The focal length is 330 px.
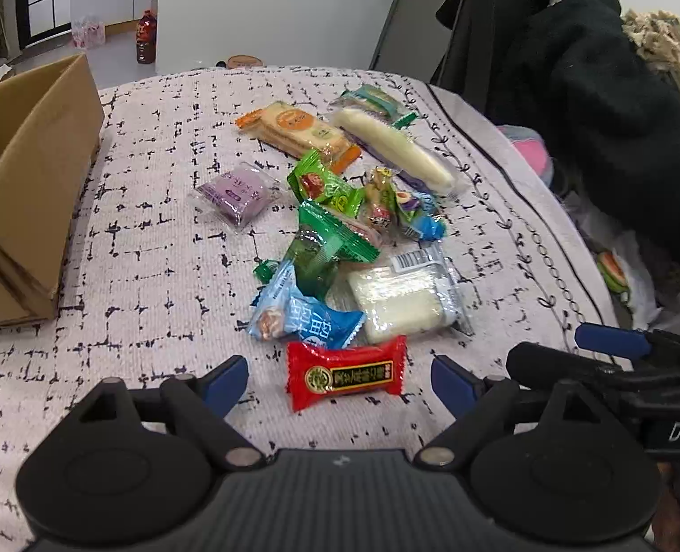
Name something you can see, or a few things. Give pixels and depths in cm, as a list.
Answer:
- red crinkly candy wrapper (345,378): 15.9 cm

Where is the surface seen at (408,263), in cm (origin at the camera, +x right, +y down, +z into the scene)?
(4.4, -0.8, 20.6)

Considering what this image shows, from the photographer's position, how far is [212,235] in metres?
0.210

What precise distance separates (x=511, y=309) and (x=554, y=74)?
0.271 metres

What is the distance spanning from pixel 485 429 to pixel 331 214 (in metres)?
0.151

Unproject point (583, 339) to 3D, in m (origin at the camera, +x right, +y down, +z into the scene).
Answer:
(0.167, 0.043, 0.179)

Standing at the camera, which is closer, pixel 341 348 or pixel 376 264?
pixel 341 348

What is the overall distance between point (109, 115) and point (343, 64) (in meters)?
1.281

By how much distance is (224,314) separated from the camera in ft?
0.606

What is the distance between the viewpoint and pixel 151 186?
0.222 meters

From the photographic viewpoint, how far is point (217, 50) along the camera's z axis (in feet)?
3.334

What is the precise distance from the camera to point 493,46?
28.4 centimetres

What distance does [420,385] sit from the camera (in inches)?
7.57

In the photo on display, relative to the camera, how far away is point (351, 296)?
8.10 inches

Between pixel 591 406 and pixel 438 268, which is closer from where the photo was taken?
pixel 591 406

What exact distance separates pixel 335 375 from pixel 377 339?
0.041 meters

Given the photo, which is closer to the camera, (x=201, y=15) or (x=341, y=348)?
(x=341, y=348)

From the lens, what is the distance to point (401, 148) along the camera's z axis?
25.8 centimetres
